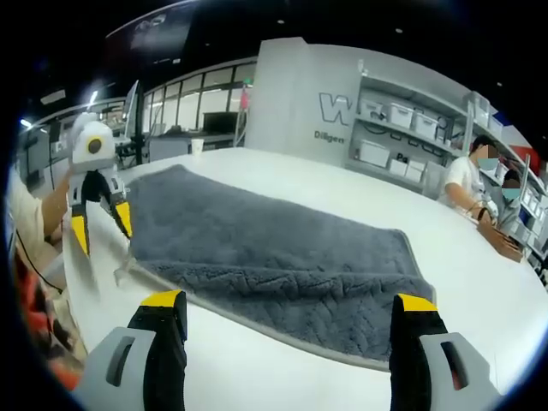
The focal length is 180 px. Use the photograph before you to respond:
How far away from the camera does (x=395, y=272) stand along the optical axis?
0.751ft

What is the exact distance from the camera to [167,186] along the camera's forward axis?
15.62 inches

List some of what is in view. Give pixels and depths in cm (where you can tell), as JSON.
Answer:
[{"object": "white tabletop", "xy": [257, 377]}, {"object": "towel", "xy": [274, 248], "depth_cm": 25.8}]

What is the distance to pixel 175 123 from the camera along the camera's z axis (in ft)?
14.019

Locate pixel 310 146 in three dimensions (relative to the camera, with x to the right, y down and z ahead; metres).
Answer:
(0.416, -1.042, 2.655)

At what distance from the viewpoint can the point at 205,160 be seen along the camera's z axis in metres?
0.757

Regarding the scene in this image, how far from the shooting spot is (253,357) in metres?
0.120

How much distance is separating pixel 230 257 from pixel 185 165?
1.968 ft

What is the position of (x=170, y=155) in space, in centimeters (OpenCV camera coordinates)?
(-163.2, -85.0, 215.9)

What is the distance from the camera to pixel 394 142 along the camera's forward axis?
210.9 centimetres

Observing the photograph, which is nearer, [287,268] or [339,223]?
[287,268]

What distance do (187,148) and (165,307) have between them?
96.16 inches

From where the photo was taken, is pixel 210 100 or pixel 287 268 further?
pixel 210 100

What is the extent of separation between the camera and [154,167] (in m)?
0.600

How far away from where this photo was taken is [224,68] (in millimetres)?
3069

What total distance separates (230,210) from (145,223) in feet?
0.555

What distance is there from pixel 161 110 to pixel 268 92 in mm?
4613

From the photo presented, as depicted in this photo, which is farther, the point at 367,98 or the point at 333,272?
the point at 367,98
